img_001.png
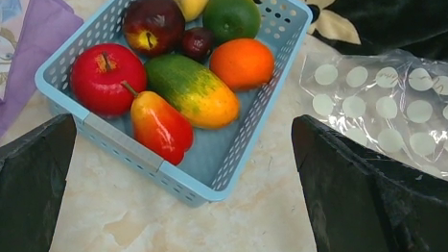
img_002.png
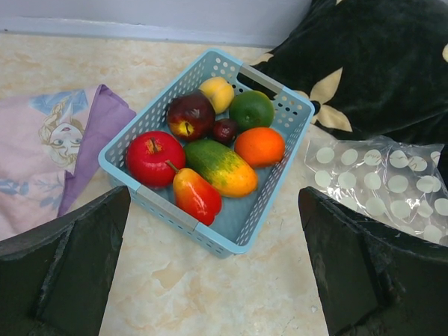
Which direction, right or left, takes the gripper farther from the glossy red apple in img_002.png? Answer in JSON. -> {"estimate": "right"}
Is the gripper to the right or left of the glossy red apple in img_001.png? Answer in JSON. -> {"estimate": "right"}
